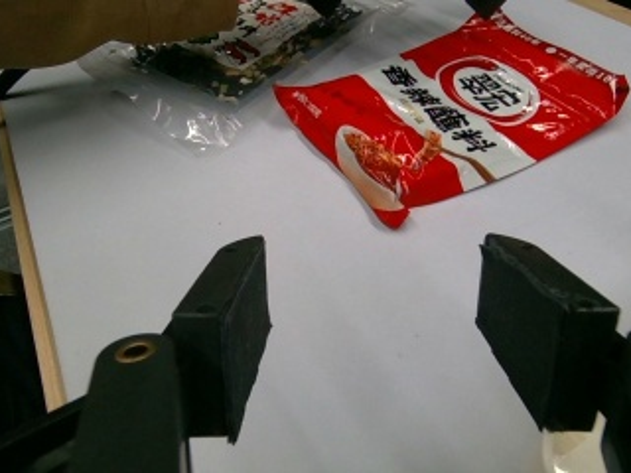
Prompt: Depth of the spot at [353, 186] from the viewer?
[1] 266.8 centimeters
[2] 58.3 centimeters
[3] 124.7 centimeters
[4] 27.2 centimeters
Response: [4]

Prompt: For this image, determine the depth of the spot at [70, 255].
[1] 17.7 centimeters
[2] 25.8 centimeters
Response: [2]

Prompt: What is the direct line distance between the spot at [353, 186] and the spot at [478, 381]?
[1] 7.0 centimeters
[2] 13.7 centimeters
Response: [2]

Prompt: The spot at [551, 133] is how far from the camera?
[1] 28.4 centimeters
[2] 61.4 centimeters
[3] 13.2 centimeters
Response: [1]

